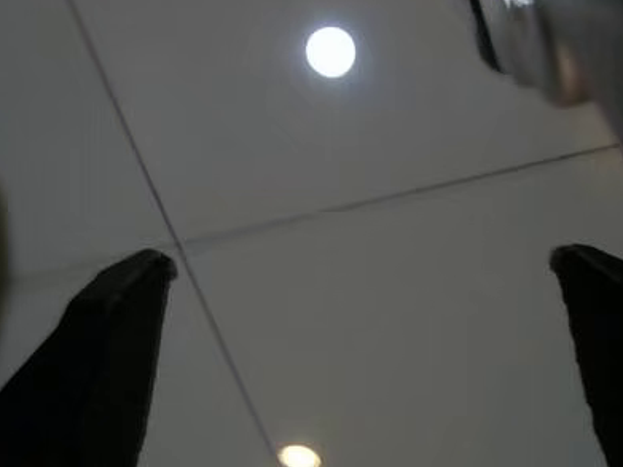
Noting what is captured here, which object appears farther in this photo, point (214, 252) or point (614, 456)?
point (214, 252)

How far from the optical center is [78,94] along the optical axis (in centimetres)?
62.8

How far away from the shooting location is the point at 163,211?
26.53 inches

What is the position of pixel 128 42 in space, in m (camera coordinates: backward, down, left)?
(-0.597, -0.182, 0.174)

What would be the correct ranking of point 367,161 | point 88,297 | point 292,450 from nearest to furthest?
point 88,297
point 367,161
point 292,450

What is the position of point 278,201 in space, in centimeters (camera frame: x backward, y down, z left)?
(-65.6, -3.4, 3.4)

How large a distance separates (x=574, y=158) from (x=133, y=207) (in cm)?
44.4

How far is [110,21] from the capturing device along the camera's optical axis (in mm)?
589

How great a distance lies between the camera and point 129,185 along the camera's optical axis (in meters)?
0.667

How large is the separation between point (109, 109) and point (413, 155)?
30.4 centimetres

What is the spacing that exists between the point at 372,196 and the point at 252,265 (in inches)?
5.98

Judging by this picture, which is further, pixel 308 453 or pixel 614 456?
pixel 308 453

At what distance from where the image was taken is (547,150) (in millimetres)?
596

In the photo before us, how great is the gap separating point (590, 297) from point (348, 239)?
571 mm

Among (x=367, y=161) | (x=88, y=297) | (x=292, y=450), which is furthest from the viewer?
(x=292, y=450)

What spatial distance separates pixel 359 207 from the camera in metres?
0.649

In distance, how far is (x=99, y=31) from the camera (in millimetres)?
595

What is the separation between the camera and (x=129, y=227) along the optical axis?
68.9cm

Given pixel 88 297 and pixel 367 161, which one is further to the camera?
pixel 367 161

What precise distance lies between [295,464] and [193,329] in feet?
0.762

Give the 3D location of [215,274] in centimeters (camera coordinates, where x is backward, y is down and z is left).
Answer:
(-70.5, 4.3, 10.4)

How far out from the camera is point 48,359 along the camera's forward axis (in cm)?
7.8
